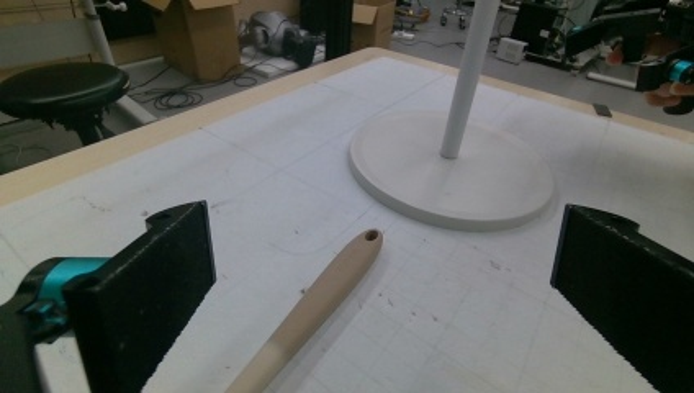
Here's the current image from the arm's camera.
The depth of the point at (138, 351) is 63 mm.
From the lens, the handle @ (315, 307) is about 213 mm away.
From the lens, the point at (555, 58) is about 2707 mm away.
